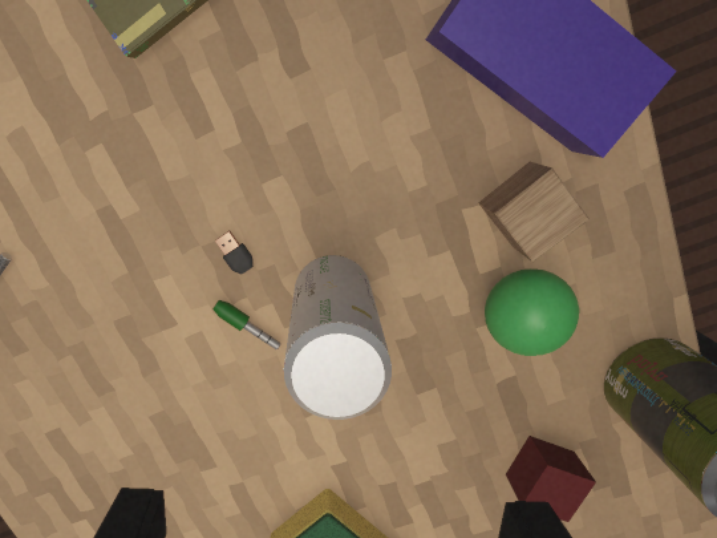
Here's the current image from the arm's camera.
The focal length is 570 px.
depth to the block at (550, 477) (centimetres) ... 40
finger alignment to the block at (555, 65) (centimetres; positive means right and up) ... 13, 10
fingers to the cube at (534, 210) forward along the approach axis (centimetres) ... 23
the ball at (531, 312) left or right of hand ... right
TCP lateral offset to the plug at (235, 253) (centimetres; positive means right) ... -5
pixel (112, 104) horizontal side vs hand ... left
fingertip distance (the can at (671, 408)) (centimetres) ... 30
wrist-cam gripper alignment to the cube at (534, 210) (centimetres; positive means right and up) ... 13, 2
